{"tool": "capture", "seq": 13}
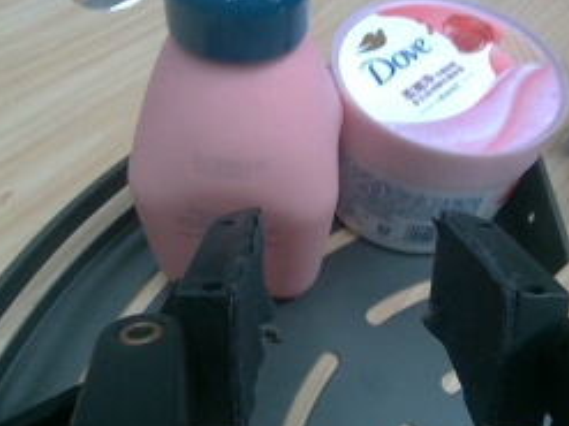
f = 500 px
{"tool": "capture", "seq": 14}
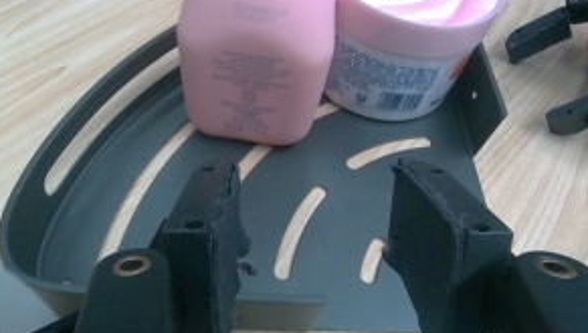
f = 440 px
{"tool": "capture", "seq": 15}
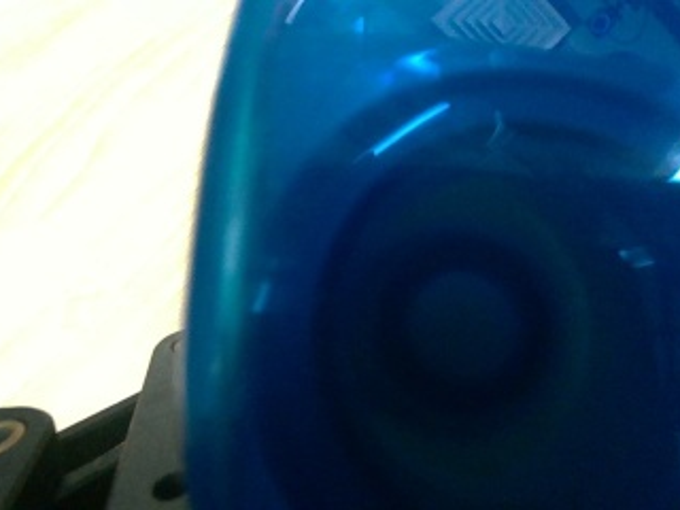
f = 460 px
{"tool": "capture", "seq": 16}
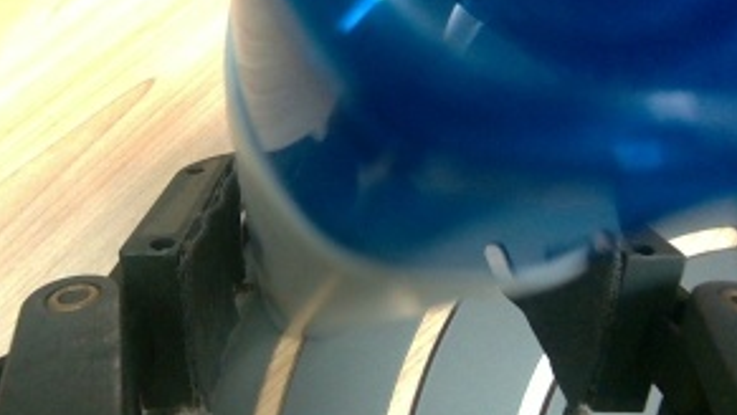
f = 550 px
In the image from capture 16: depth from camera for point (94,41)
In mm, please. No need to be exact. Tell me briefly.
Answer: The camera depth at point (94,41) is 193 mm.
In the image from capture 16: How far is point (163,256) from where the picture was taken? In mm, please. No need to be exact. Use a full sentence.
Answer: From where the picture was taken, point (163,256) is about 72 mm away.
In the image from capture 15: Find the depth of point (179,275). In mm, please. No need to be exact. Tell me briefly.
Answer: The depth of point (179,275) is 212 mm.
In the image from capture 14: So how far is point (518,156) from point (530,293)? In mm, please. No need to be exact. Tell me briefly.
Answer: The distance separating point (518,156) and point (530,293) is roughly 227 mm.
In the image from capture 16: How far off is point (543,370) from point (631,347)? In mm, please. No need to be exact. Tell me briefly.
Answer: The distance from point (631,347) to point (543,370) is 113 mm.
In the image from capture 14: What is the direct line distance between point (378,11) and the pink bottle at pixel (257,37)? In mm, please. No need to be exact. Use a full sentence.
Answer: The direct distance between point (378,11) and the pink bottle at pixel (257,37) works out to 67 mm.
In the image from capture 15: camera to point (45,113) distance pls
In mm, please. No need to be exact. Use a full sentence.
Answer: Relative to the camera, point (45,113) sits at a depth of 238 mm.
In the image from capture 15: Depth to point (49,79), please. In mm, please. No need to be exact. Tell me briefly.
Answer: Looking through the camera, point (49,79) is about 244 mm away.
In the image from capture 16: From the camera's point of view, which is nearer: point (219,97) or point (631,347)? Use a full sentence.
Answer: Of point (631,347) and point (219,97), the one nearer the lens is point (631,347).
